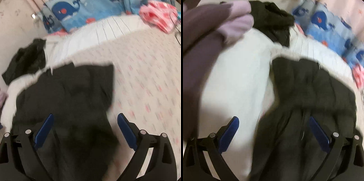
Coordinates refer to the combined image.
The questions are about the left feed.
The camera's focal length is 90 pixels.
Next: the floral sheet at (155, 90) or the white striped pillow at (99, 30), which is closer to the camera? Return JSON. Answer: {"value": "floral sheet"}
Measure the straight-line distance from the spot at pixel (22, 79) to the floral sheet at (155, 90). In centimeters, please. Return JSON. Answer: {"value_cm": 82.3}
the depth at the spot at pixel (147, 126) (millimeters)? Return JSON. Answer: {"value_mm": 151}
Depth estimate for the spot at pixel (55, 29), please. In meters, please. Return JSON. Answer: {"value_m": 0.778}
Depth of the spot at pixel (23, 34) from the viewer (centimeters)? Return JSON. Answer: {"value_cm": 78.0}
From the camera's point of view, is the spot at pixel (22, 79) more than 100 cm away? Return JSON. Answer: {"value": false}
